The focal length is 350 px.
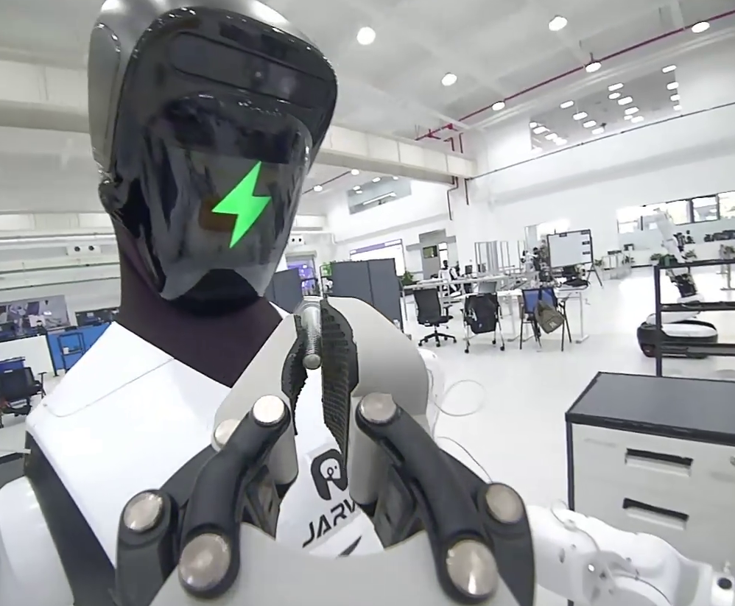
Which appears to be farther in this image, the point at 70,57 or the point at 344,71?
the point at 344,71

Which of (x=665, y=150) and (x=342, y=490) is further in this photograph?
(x=665, y=150)

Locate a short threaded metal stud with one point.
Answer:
[311, 342]

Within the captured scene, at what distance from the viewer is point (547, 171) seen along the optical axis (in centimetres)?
664.7

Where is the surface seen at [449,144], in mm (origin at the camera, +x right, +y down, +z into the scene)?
(1560, -3136, 7230)

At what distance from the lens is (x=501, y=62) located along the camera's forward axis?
523.2 cm

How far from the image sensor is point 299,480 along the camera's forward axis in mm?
233

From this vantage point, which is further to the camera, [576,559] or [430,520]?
[576,559]

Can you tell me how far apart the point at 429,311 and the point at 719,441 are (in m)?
4.614

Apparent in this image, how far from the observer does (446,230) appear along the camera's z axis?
7063 millimetres

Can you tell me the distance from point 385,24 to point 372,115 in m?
1.813

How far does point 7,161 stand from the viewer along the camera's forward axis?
412.1 centimetres

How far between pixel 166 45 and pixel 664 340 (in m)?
4.245

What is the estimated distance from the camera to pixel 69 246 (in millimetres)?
5201

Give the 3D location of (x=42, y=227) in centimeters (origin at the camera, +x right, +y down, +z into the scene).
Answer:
(-487.6, -113.8, 492.7)

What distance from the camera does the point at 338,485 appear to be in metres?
0.247

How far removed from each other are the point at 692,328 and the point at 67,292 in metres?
8.029

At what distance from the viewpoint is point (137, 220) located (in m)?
0.243
